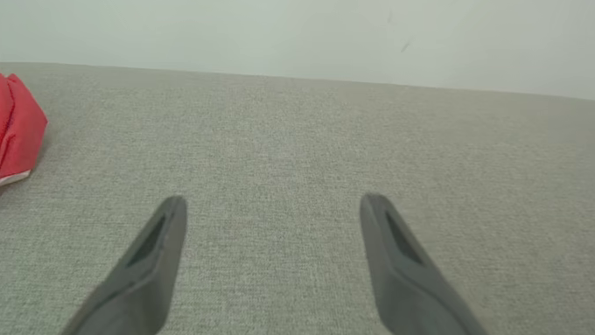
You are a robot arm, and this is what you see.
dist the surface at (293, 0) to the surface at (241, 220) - 0.420 m
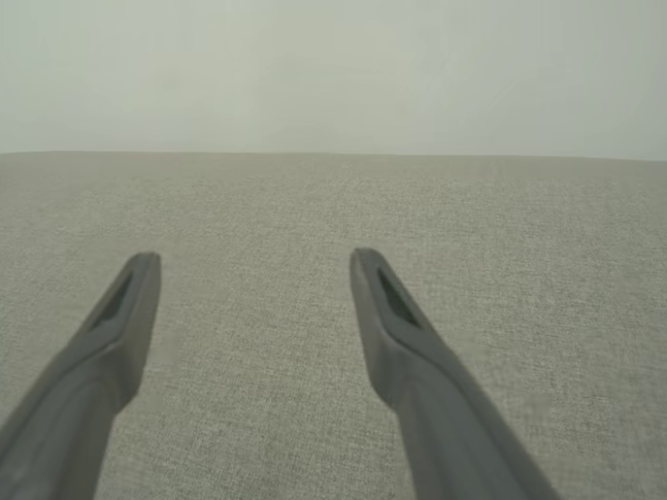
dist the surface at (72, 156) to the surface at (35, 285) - 0.266 m
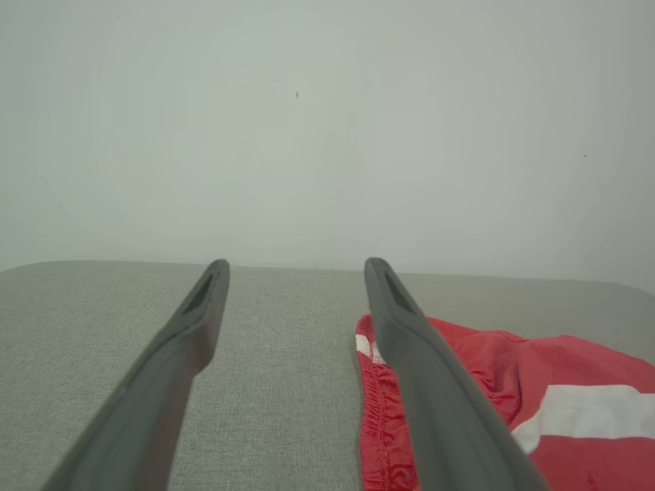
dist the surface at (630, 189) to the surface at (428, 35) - 0.539 m
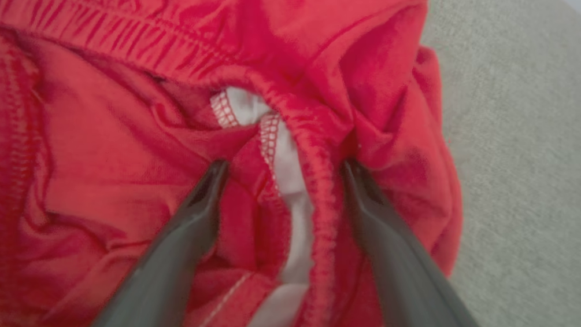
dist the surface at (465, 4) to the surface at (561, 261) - 0.088 m
